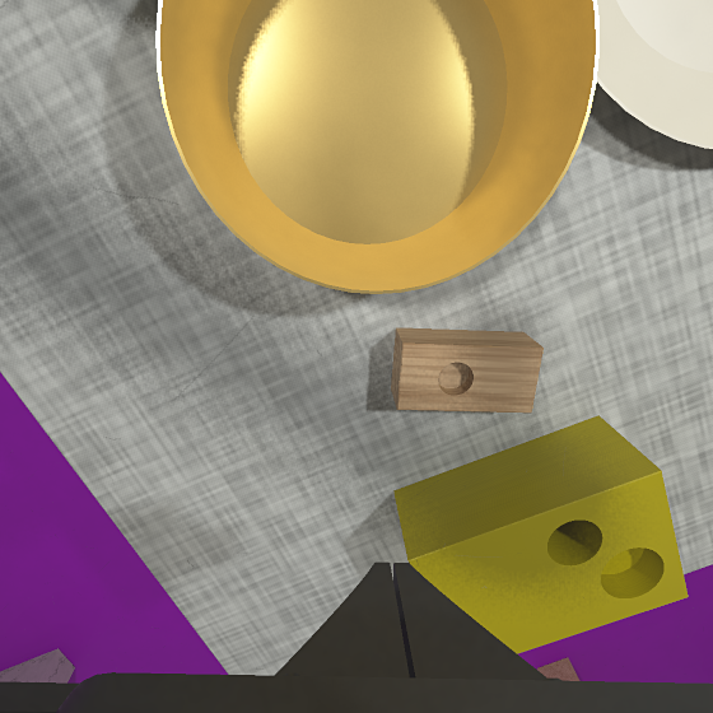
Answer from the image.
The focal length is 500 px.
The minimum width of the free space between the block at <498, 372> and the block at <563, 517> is 3.2 centimetres.
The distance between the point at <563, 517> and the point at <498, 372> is 7.3 centimetres.
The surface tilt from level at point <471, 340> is 89 deg.
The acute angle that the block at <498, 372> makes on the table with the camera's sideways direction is 3 deg.
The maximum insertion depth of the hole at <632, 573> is 1.6 centimetres.
